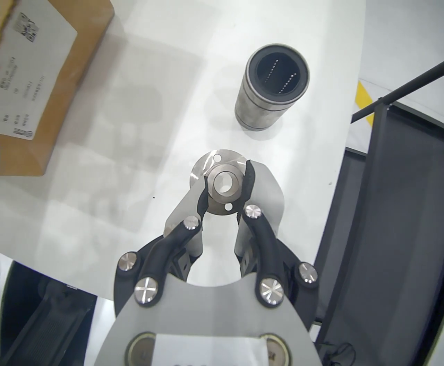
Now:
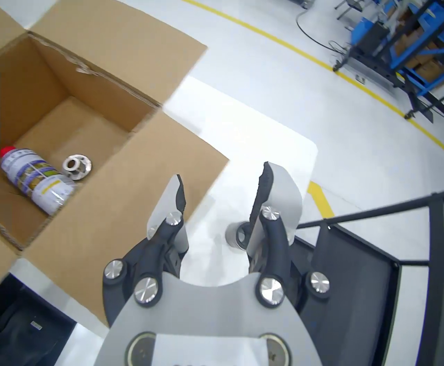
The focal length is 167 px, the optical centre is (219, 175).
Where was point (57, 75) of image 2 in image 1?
out of view
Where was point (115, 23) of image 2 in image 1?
out of view
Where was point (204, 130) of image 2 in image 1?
out of view
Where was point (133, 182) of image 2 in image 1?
out of view
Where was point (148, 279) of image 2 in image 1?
on the gripper
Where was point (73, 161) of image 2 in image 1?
out of view
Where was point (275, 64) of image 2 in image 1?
out of view
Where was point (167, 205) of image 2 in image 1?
moved
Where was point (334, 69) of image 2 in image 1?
out of view
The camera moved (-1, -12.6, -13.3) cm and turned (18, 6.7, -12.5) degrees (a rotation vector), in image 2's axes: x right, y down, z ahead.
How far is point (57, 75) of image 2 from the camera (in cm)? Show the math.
In image 1: out of view, so can't triangulate
Depth by eye ≈ 31.8 cm
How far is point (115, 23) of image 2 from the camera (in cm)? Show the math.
In image 1: out of view, so can't triangulate
Depth by eye ≈ 24.9 cm
